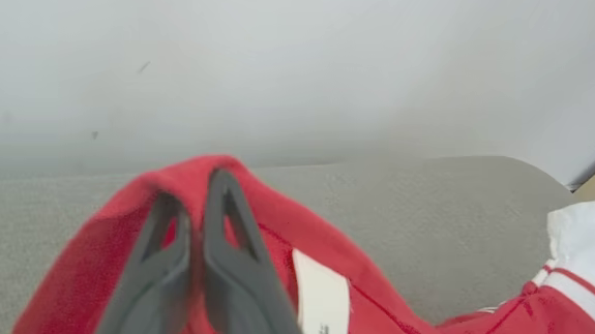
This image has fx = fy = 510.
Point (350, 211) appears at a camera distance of 42.5 cm.
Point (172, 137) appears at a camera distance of 57.5 cm.
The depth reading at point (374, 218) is 43.4 cm.
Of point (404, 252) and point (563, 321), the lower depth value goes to point (563, 321).
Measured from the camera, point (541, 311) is 29.0 cm away.
